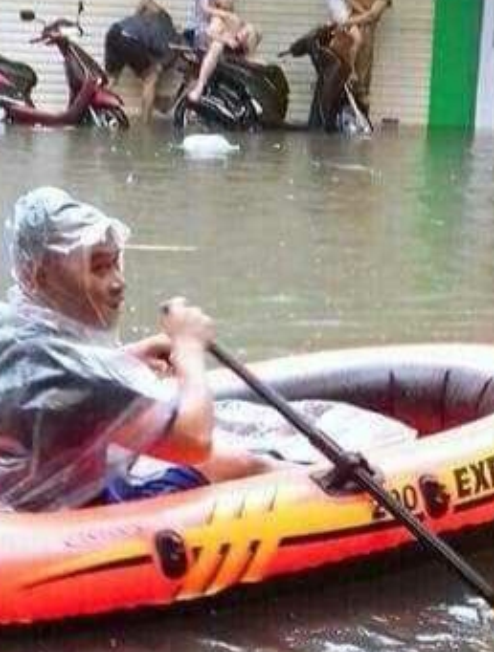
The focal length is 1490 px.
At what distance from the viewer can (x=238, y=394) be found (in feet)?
13.3

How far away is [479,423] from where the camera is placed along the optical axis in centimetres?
361

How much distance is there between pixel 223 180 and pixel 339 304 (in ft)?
13.2

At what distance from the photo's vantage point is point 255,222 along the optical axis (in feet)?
26.8

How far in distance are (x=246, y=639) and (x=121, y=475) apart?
1.58 ft

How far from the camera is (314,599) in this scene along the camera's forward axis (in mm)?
3329

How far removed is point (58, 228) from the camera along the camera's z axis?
121 inches

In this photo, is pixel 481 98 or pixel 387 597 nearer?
pixel 387 597

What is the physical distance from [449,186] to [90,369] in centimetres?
735

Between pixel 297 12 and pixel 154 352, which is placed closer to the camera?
pixel 154 352

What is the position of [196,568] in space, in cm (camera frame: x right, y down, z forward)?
(-11, 51, 309)

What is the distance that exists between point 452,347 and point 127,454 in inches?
51.3

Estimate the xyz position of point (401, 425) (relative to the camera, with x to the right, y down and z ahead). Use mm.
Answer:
(405, 262, 3898)

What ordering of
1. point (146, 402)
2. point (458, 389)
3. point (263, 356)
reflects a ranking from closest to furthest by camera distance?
point (146, 402) → point (458, 389) → point (263, 356)

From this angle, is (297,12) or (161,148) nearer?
(161,148)

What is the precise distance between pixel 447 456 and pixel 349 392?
67cm

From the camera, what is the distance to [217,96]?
1436cm

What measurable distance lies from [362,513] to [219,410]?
794 millimetres

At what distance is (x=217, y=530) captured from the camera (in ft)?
10.3

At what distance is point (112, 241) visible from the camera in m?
3.14

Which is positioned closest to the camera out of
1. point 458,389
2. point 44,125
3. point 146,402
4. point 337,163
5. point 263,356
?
point 146,402

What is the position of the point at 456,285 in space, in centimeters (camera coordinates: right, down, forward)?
(93, -18, 658)

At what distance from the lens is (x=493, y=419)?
11.9ft
